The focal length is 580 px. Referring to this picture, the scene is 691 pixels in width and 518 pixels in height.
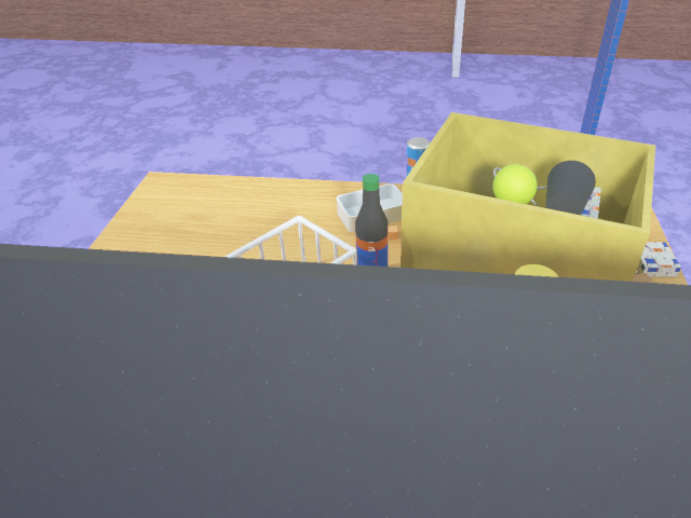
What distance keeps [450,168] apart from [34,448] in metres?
0.917

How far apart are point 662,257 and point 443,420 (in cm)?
71.5

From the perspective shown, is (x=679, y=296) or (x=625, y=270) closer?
(x=679, y=296)

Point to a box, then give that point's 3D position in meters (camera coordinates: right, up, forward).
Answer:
[659,261], at (0.613, -0.005, 1.092)

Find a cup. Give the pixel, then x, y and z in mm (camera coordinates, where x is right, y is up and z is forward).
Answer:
[569,187], at (380, 122, 955)

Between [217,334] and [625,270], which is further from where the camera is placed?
[625,270]

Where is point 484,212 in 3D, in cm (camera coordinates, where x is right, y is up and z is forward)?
(23.3, 7.9, 95.2)

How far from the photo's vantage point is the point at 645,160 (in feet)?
3.463

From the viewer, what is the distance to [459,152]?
1231mm

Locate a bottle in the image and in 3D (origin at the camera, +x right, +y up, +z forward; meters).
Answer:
(371, 226), at (0.048, 0.058, 1.016)

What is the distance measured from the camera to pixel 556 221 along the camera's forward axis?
2.968 feet

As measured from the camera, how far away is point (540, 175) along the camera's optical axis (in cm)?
118.1

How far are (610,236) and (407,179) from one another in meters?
0.344

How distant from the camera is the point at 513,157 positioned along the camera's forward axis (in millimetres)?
1182

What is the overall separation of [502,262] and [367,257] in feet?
0.797

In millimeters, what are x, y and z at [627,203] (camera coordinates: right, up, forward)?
(572, 113, 1135)

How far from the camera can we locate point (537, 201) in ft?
4.003

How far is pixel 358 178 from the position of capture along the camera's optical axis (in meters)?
2.574

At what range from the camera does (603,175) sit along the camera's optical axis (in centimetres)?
112.3
